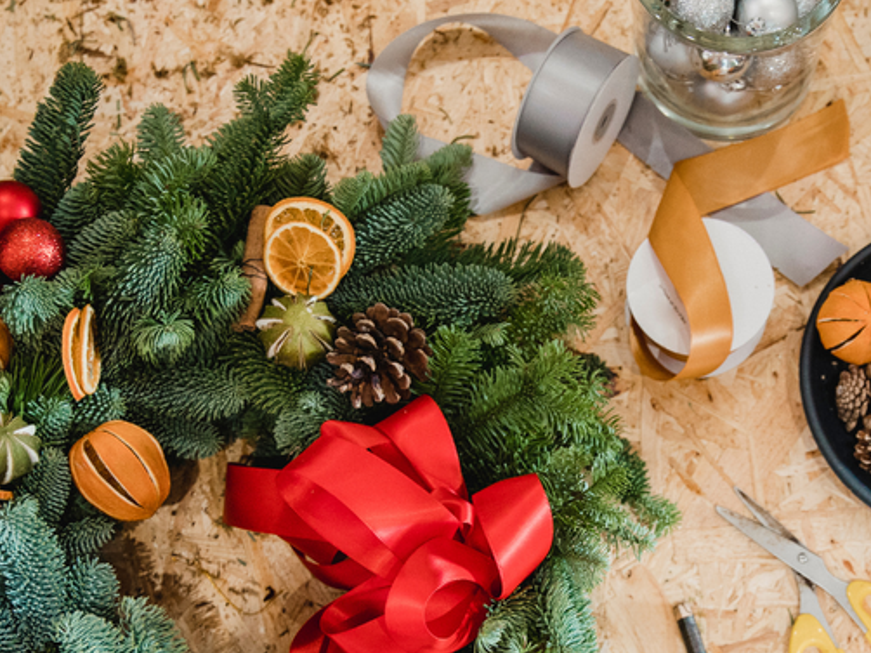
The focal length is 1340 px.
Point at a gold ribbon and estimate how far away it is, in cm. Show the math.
Pixel: (708, 198)
Edge pixels: (642, 372), (837, 101)
Size in pixels = sqrt((837 - 642)^2 + (372 - 101)^2) = 334 px
Real size: about 23.3 cm
Depth = focal length * real size / size in pixels = 1340 * 23.3 / 334 = 93.5 cm
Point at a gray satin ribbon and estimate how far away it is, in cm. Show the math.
Pixel: (575, 129)
Edge pixels: (391, 42), (845, 250)
Size in pixels = sqrt((845 - 391)^2 + (250 - 42)^2) = 499 px
Real size: about 35.3 cm
Depth = focal length * real size / size in pixels = 1340 * 35.3 / 499 = 94.8 cm
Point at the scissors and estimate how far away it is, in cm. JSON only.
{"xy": [814, 617], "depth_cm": 90.2}
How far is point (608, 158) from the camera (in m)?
0.983
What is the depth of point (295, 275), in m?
0.816
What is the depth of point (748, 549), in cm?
91.8
